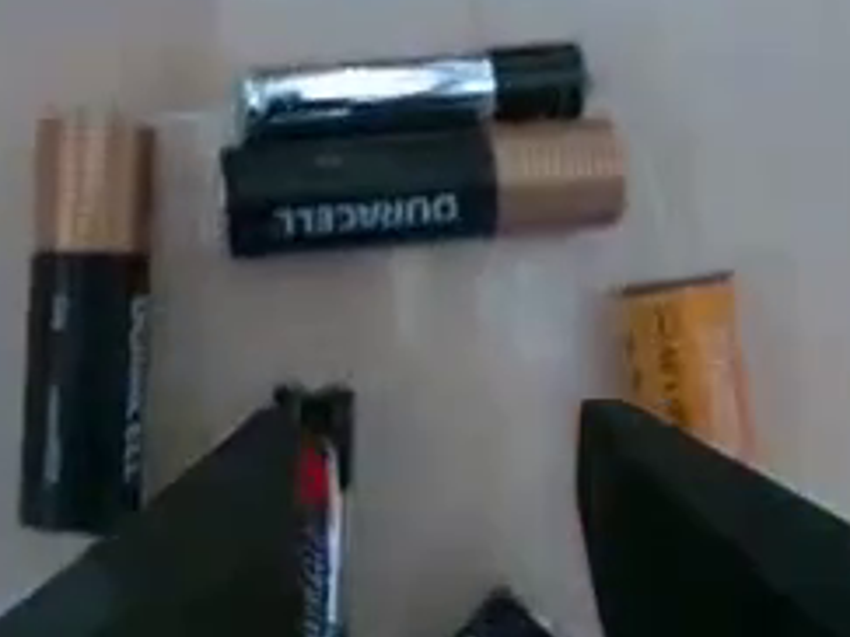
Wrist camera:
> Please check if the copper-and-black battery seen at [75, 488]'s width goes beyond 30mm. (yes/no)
No.
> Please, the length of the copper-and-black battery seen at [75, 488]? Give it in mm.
The estimate for the length of the copper-and-black battery seen at [75, 488] is 44mm.
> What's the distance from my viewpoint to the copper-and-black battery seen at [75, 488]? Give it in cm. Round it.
The distance between the lens and the copper-and-black battery seen at [75, 488] is 12cm.
